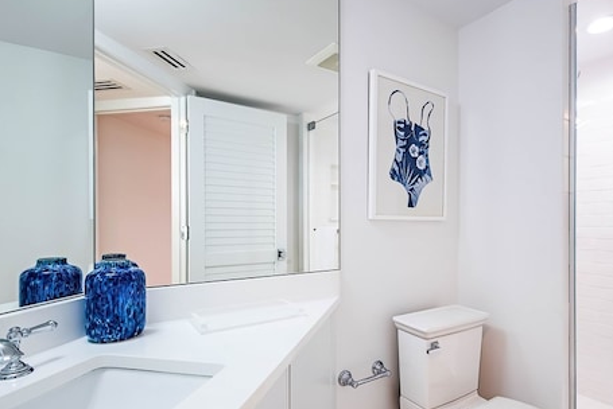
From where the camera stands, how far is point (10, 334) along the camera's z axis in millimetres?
775

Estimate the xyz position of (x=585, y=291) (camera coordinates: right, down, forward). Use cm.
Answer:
(155, 48, 181)

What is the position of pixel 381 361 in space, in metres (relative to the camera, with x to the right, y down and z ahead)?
(0.34, 0.70, 1.53)

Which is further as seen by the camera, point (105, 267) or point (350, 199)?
point (350, 199)

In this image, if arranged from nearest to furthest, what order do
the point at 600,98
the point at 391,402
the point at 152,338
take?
1. the point at 152,338
2. the point at 391,402
3. the point at 600,98

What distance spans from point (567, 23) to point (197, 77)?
154 cm

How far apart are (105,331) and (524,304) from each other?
159 centimetres

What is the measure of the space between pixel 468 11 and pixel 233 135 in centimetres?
132

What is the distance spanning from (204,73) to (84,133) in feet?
1.35

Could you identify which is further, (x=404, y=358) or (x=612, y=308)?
(x=612, y=308)

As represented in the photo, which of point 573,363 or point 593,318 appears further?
point 593,318

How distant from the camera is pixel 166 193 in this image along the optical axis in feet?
3.84

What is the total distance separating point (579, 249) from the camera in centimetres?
173

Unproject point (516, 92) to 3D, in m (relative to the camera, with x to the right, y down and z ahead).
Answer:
(0.97, -0.51, 1.58)

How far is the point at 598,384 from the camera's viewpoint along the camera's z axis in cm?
166

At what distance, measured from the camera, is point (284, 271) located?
4.55 feet

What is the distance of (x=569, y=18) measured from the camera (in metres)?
1.49

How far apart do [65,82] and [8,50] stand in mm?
139

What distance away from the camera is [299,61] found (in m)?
1.44

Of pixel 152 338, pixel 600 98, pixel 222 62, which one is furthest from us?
pixel 600 98

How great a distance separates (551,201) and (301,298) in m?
1.13

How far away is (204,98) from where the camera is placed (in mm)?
1265

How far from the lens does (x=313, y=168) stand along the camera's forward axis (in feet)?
4.76
